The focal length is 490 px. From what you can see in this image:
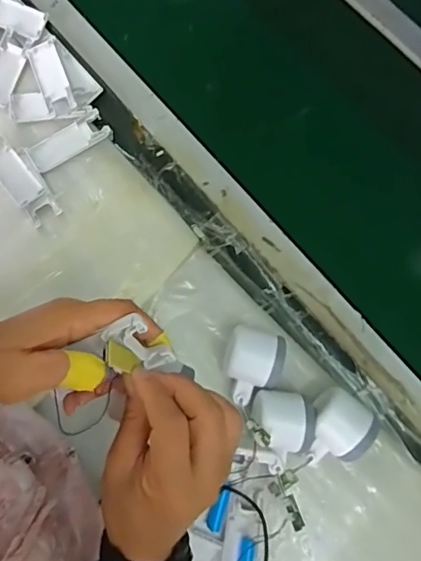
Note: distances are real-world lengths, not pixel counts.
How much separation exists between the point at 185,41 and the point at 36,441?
62.2cm

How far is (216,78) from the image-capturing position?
0.79 meters

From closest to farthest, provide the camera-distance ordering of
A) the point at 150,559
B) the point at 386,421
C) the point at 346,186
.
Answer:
the point at 150,559
the point at 386,421
the point at 346,186

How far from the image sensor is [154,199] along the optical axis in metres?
0.59

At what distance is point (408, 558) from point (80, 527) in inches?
14.06

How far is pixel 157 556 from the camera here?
12.31 inches

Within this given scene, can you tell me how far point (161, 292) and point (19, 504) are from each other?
30.7cm

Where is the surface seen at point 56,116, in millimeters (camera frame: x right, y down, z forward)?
(-198, -211, 584)

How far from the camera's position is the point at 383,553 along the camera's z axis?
580mm

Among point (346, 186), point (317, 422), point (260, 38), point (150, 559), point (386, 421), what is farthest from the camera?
point (346, 186)

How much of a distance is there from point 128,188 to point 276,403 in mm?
298

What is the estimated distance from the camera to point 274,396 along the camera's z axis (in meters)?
0.55

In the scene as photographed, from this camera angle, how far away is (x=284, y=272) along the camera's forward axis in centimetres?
61.0

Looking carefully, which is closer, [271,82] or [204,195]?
[204,195]

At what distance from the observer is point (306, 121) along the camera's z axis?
2.672ft

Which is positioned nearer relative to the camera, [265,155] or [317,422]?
[317,422]

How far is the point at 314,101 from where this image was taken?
0.80m

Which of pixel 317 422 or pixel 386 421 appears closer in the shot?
pixel 317 422

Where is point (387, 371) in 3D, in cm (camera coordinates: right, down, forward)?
(19.2, 9.8, 60.3)

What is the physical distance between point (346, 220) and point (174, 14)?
1.405ft

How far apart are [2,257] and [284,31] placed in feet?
1.75

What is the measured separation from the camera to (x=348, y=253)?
84.8 cm

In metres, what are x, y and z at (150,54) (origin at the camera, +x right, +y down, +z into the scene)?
(-0.100, -0.368, 0.754)
